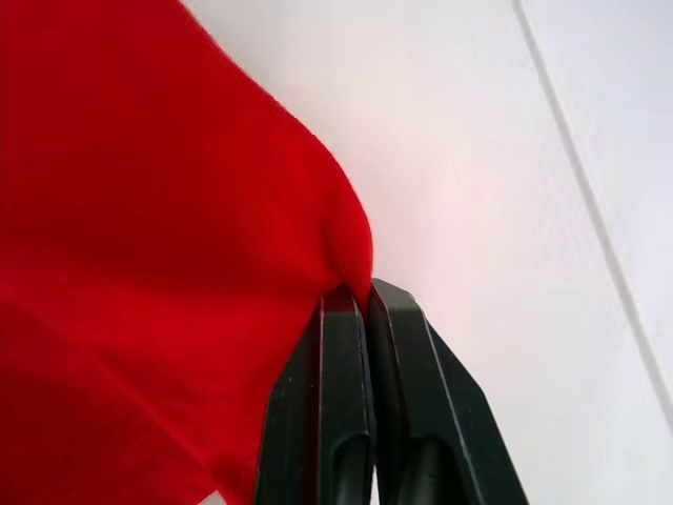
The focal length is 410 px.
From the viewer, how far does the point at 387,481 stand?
6.3 cm

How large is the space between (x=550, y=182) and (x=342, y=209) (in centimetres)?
12.5

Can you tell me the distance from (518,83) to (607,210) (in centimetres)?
7.1

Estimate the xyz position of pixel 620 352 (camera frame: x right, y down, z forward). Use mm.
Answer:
(122, 45, 175)

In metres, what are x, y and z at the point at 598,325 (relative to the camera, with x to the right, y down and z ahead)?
(0.111, 0.033, 0.174)

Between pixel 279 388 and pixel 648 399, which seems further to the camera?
pixel 648 399

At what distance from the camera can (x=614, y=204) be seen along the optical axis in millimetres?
189

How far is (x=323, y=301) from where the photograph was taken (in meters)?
0.079

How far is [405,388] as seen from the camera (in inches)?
2.37

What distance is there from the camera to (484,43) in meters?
0.179

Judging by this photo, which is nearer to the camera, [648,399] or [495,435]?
[495,435]

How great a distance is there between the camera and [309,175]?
10.0cm

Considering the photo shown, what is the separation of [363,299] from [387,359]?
0.73 inches

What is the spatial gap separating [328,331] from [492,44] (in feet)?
0.552

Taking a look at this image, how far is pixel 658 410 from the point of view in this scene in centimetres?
17.7

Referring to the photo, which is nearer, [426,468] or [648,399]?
[426,468]

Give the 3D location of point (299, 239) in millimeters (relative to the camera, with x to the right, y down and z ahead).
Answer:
(-9, -2, 98)

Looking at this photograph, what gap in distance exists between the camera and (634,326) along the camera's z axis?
0.591ft

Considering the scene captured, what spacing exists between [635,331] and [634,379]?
2.0 cm

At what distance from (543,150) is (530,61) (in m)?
0.043

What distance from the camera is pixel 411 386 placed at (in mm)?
61
